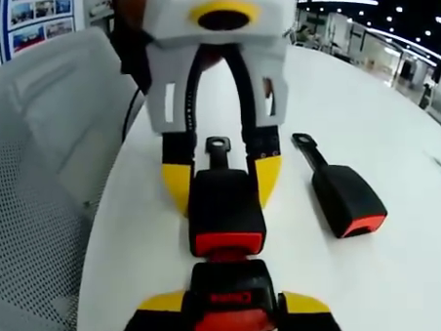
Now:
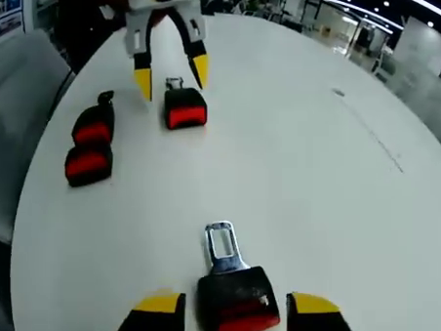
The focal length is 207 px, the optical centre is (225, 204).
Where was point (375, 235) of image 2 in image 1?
out of view
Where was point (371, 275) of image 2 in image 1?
out of view
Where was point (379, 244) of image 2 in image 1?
out of view
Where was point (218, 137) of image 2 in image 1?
[384, 252]
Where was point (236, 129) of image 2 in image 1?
[395, 237]
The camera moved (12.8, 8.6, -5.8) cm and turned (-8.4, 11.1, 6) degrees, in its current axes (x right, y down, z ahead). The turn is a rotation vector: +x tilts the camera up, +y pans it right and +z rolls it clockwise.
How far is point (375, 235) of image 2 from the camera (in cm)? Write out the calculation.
In image 1: out of view, so can't triangulate
Depth by eye ~ 18.8 cm
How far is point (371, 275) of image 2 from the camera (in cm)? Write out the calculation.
In image 1: out of view, so can't triangulate
Depth by eye ~ 16.2 cm
